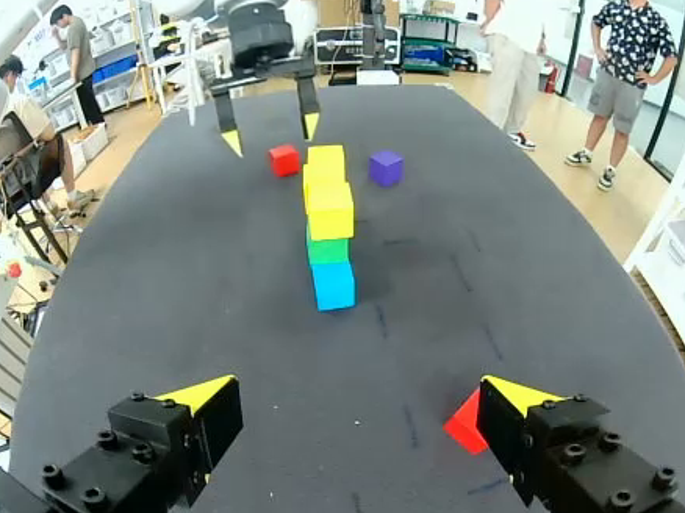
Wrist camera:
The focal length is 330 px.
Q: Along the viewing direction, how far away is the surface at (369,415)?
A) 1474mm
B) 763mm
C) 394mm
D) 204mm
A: D
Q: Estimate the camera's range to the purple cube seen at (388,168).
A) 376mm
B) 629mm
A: A
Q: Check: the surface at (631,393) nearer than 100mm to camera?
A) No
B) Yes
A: A
